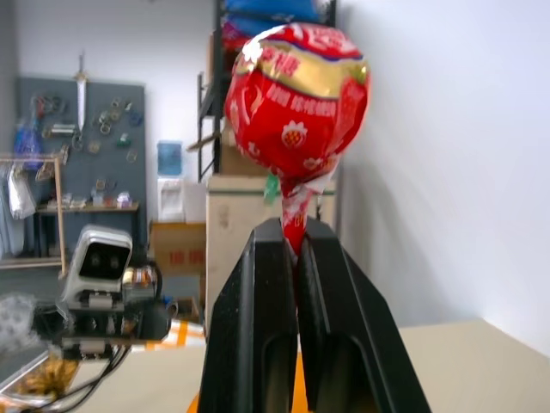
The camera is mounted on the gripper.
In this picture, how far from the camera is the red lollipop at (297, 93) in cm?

6.9 cm or so.

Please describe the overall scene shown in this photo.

A black gripper appears in the foreground of a workshop-like room, with a wrapped lollipop at its tips. Behind it are a pale tabletop, some mechanical equipment with cables, cardboard boxes and a tall dark shelving unit. A grey board with various items hanging on it stands against the far wall, and a plain white wall is on the right.

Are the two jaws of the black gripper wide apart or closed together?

The jaws are closed together around the stem of the sweet.

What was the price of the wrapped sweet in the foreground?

The photo cannot show its price.

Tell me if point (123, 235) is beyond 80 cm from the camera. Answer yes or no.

no

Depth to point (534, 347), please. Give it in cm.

Maybe 62.1 cm.

